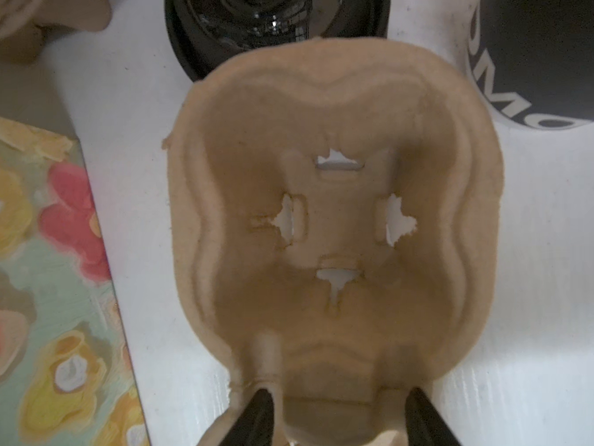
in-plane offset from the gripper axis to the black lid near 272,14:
It's 23 millimetres to the left and 108 millimetres up in the gripper's frame.
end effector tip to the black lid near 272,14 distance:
131 millimetres.
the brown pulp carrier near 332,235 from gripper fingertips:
59 millimetres.
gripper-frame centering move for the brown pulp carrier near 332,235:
Left 1 millimetre / up 34 millimetres.
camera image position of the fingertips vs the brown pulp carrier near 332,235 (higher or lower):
Lower.
